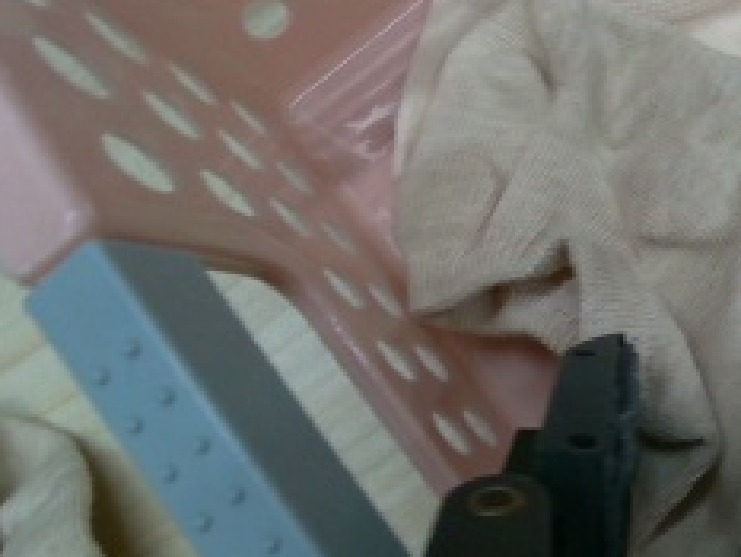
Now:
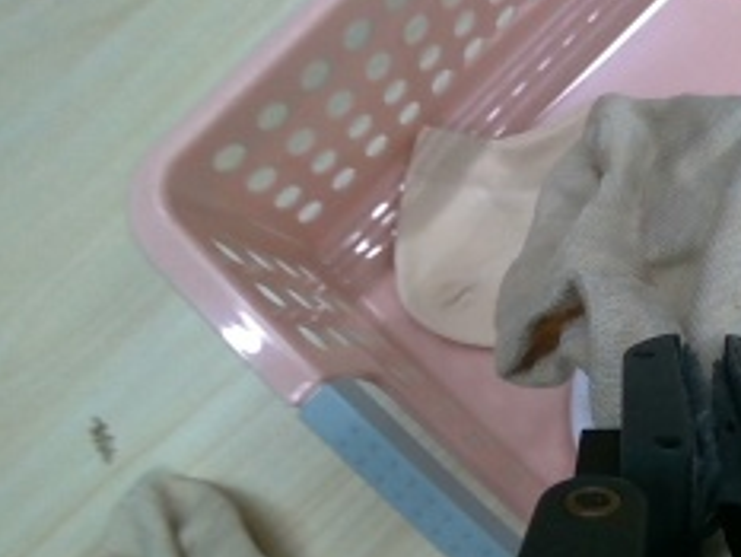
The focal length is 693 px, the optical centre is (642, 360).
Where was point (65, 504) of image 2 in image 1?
out of view
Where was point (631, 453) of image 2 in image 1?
on the gripper
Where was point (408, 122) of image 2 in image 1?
out of view
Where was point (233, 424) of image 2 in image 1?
hidden
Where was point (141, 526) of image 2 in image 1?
out of view
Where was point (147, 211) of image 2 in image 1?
out of view
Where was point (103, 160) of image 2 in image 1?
out of view
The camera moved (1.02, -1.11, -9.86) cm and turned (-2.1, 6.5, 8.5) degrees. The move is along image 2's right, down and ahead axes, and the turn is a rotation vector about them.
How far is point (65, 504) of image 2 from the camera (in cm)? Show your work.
Match in image 1: out of view, so can't triangulate
Depth by eye ≈ 23.3 cm
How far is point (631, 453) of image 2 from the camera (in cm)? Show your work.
Match in image 1: it moves with the camera, so can't triangulate
Depth by eye ≈ 8.1 cm
